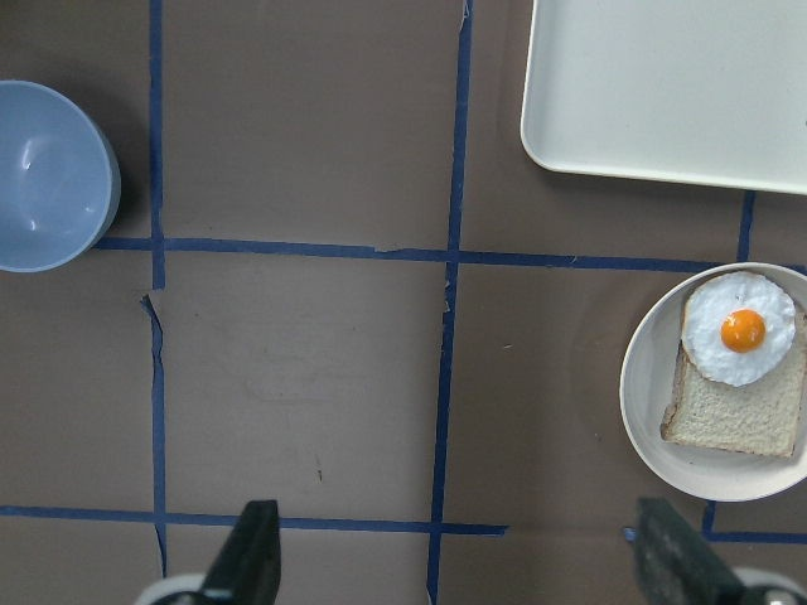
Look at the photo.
Is the bread located at (752, 419) still farther away than 50 centimeters along the line the tool tip is pointing? No
Which way should I jog the tool to line it up with the bread located at (752, 419), left or right? Tell me briefly. Easy: right.
How far ahead along the tool axis is the plate located at (708, 473) from the TCP, in centimetres? No need to be exact. Tell me briefly. Around 33 centimeters to go.
how much do we shift the wrist sideways to center the fingers on the plate located at (708, 473)
Use centimetres. No need to be exact. Answer in a sentence. I'd say 24 centimeters right.
